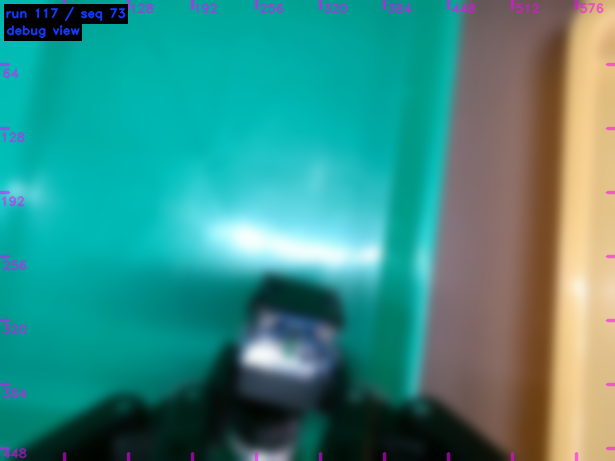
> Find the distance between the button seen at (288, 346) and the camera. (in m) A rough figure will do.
0.13
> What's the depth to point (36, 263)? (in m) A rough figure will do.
0.20
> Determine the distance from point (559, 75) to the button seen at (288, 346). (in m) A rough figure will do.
0.23
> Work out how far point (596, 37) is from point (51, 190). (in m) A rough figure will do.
0.31
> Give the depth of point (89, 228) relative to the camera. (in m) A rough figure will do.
0.20
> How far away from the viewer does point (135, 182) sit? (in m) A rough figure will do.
0.21
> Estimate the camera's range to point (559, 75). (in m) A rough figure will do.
0.23
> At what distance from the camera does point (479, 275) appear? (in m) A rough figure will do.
0.21
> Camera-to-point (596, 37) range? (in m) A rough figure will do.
0.20
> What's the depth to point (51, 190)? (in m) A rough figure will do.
0.20
